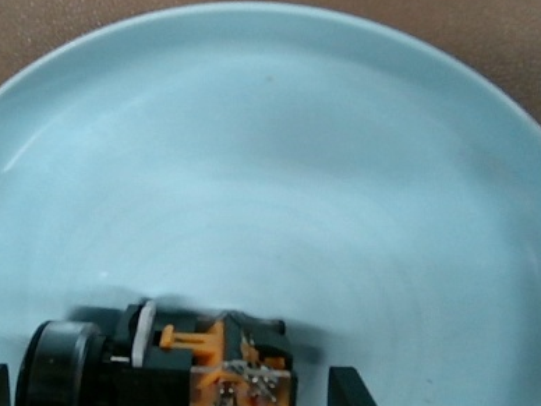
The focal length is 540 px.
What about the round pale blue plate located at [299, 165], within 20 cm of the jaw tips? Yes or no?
Yes.
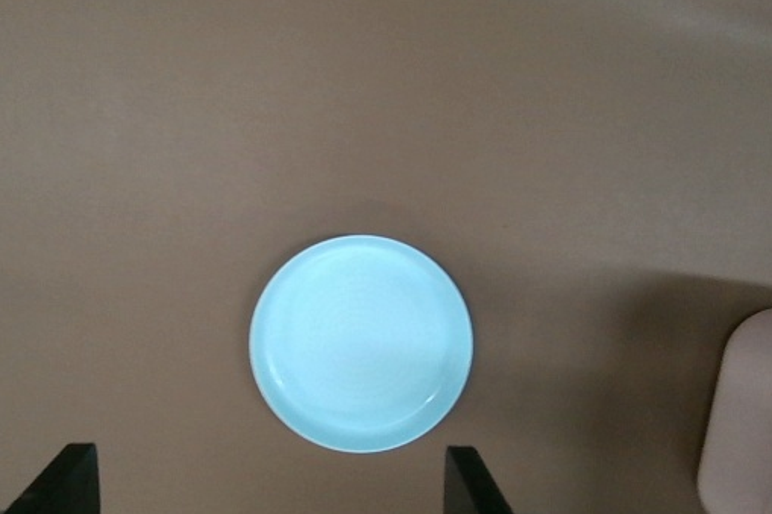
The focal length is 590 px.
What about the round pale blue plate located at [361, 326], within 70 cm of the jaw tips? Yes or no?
Yes.
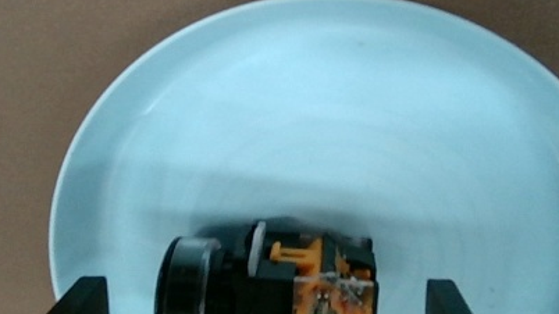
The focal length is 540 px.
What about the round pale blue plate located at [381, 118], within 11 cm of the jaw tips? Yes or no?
Yes.
